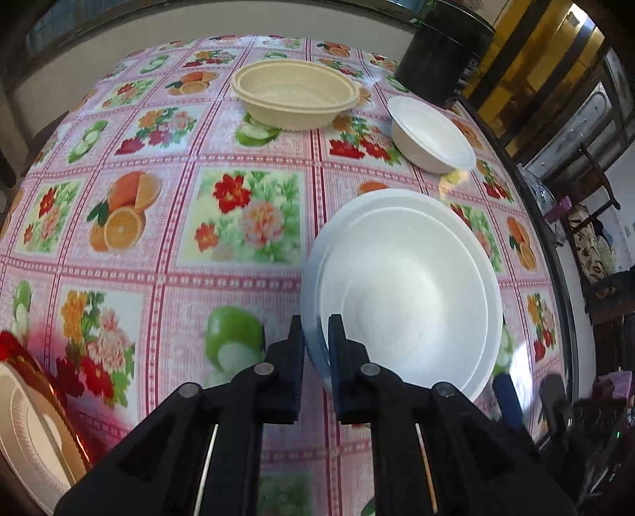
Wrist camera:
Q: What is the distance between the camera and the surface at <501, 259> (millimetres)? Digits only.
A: 236
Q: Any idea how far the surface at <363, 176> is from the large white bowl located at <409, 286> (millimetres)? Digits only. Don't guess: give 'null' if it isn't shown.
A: 122
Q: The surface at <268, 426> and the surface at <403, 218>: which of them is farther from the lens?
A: surface at <403, 218>
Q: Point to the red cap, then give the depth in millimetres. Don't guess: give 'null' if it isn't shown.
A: null
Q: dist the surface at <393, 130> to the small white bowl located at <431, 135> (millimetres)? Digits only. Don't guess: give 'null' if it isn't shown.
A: 80
